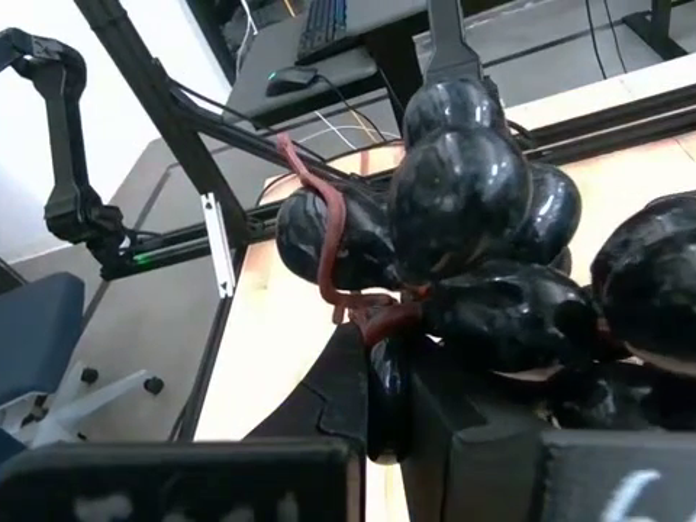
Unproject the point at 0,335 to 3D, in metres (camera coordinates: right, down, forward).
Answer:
(-1.035, 0.222, 1.353)

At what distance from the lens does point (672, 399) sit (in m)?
0.087

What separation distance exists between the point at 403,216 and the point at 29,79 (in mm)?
861

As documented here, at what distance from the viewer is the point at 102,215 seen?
0.732 m

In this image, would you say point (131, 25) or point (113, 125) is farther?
point (113, 125)

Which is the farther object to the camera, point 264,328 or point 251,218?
point 251,218

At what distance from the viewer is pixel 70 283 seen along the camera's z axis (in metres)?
1.462

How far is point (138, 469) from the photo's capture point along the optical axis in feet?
0.112

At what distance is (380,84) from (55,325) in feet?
3.686

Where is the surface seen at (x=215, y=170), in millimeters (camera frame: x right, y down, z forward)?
(-187, -128, 656)

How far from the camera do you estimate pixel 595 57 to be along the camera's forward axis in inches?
95.21

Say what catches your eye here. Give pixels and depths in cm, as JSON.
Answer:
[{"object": "grapes", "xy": [469, 218], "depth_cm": 9.1}]

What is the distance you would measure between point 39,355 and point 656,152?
4.693 ft

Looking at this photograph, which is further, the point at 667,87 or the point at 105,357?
the point at 105,357

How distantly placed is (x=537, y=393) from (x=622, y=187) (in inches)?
21.94

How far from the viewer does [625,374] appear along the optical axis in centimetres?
9.2

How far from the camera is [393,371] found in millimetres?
85

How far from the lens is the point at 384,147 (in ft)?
2.641
